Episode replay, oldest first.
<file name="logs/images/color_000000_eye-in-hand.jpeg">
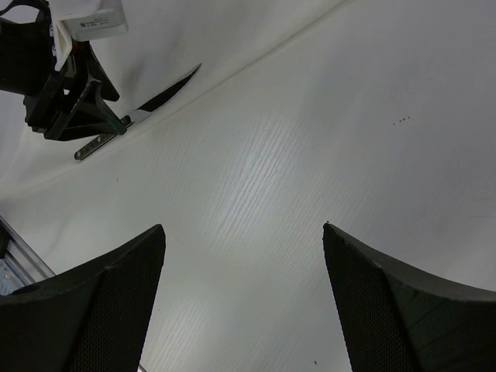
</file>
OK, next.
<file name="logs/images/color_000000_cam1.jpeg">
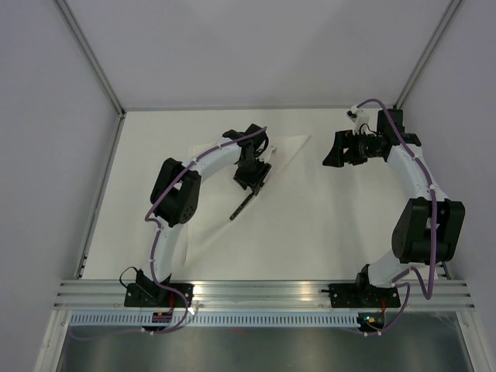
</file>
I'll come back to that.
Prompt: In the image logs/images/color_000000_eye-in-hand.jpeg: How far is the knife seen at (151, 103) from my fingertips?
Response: 27.6 cm

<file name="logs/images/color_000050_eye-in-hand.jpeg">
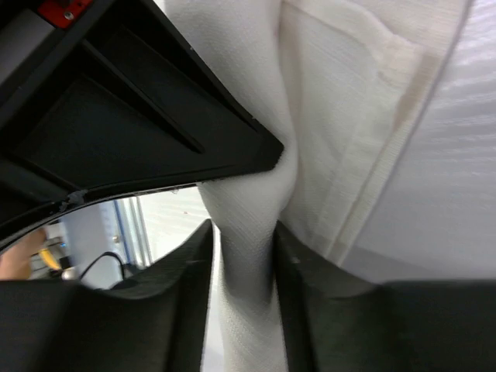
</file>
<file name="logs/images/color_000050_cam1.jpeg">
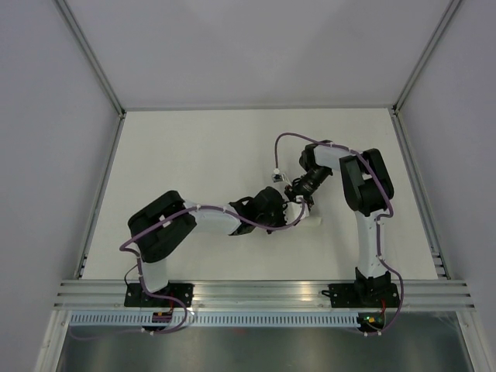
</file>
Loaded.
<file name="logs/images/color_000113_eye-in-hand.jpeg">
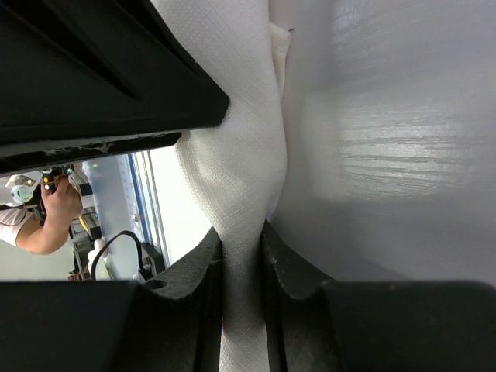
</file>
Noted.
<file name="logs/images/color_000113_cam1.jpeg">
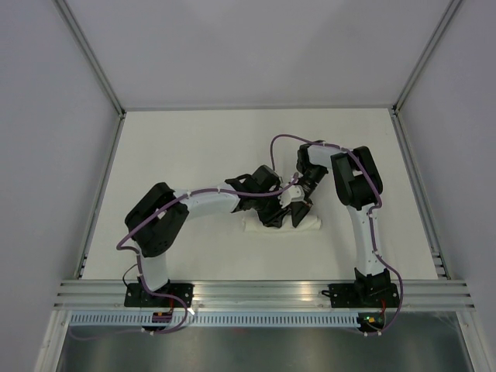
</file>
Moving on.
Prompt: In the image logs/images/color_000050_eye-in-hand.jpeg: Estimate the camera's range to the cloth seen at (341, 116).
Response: 11.2 cm

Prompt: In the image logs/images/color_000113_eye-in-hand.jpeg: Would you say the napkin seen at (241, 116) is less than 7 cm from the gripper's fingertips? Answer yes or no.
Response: yes

